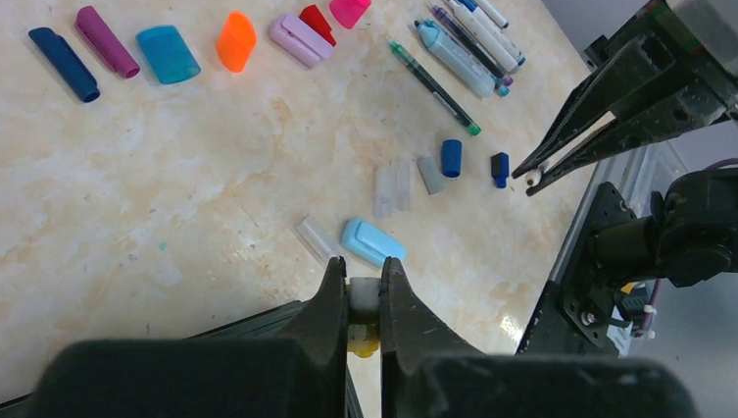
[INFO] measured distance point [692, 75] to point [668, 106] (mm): 17
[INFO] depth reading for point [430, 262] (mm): 339
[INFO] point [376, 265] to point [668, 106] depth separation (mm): 94
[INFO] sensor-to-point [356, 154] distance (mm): 328
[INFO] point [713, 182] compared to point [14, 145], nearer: point [14, 145]
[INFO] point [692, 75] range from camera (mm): 203
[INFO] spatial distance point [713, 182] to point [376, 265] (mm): 302
